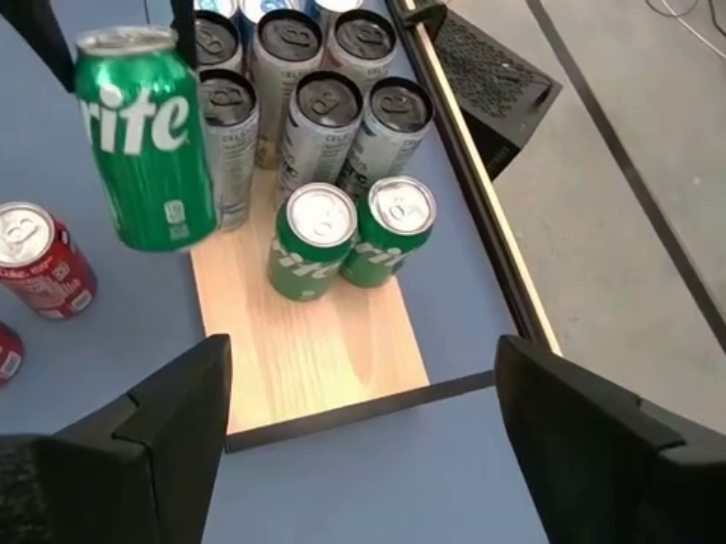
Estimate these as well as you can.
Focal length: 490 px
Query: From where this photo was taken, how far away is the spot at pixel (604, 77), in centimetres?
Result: Around 208 centimetres
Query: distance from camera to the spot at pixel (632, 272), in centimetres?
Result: Around 170 centimetres
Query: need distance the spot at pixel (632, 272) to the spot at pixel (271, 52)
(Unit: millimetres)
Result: Around 1641 millimetres
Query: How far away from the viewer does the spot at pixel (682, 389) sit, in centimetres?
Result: Around 156 centimetres
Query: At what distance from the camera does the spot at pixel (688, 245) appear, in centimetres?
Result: Around 181 centimetres
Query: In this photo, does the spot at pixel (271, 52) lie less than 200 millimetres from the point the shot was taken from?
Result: No
